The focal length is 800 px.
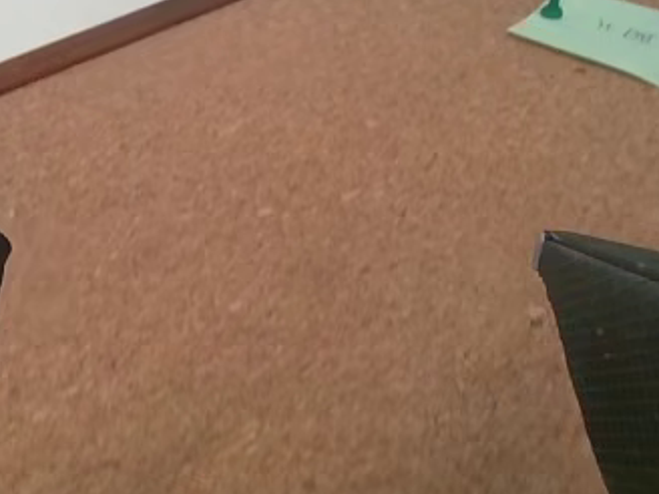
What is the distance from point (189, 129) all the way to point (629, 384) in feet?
0.649

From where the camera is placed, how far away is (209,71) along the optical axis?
288 mm

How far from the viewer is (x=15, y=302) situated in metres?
0.208

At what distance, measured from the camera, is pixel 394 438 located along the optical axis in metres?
0.186

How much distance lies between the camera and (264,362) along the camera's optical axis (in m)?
0.198

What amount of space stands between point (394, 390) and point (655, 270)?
11.5 centimetres

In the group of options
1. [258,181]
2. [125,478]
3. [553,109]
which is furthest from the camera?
[553,109]

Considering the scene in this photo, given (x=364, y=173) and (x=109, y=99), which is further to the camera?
(x=109, y=99)

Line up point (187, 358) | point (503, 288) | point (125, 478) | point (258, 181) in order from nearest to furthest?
point (125, 478)
point (187, 358)
point (503, 288)
point (258, 181)

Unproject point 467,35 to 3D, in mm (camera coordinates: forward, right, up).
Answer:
(307, 52, 81)

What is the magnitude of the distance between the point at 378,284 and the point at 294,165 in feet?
0.178

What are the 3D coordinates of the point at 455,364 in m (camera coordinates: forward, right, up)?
(0.200, 0.030, -0.028)

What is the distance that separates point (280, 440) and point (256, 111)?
4.98 inches

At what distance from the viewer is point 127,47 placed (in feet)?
0.981

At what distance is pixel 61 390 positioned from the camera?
19.0cm

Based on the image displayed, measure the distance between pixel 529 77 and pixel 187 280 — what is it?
0.481 ft

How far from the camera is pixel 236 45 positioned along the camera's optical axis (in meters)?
0.301

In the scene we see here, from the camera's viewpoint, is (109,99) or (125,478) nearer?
(125,478)

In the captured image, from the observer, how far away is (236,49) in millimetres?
298

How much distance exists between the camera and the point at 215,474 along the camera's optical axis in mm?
177

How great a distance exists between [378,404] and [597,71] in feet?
0.533

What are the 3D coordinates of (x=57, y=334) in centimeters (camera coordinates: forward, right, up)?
(20.1, -7.1, -2.3)

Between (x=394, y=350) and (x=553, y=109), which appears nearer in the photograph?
(x=394, y=350)
